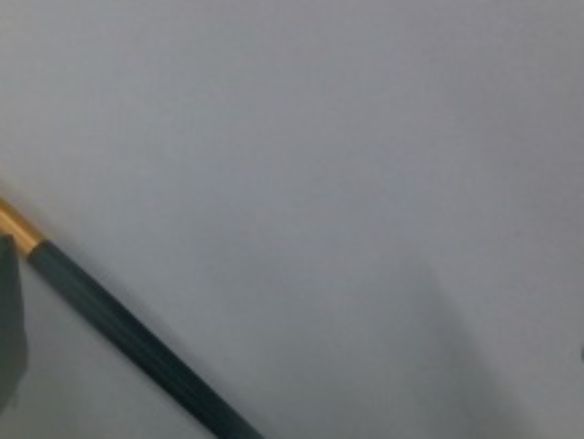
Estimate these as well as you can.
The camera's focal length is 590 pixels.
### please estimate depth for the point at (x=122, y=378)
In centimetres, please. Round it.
13cm

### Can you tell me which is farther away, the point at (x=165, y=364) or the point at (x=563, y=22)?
the point at (x=563, y=22)

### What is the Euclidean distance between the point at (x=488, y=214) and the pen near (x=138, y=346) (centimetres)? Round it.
9cm

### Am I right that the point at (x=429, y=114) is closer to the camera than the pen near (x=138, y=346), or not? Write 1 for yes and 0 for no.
0

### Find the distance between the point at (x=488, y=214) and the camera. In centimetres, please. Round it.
15cm

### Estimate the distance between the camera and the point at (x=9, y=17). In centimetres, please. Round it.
15cm

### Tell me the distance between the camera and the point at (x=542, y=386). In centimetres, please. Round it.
13cm

